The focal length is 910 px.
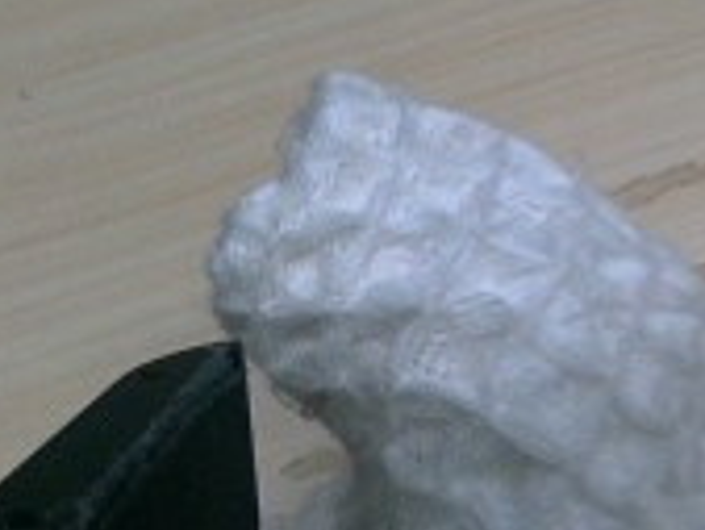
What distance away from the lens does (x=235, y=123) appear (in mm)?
230

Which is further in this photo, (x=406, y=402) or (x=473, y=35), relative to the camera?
(x=473, y=35)

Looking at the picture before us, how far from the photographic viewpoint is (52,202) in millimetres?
228

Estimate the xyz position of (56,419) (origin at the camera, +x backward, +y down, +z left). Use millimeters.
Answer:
(-195, 31, 58)

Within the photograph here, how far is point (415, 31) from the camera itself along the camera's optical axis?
0.774ft

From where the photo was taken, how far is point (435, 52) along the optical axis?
23.0cm

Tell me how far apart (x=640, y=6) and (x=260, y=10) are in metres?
0.099

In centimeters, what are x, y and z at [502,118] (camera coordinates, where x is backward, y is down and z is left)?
(-21.4, -3.4, -3.6)

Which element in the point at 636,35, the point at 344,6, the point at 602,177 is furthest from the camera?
the point at 344,6

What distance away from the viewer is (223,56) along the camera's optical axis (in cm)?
24.4

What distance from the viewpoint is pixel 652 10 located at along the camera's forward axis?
0.734ft

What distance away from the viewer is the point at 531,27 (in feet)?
0.751

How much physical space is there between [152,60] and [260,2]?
0.105 ft

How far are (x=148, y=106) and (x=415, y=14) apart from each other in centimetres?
7.0

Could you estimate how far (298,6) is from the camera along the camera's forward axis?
24.9 cm

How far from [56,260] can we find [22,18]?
8.4 cm

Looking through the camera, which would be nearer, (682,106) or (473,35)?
(682,106)

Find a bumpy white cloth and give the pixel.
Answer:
[565, 519]
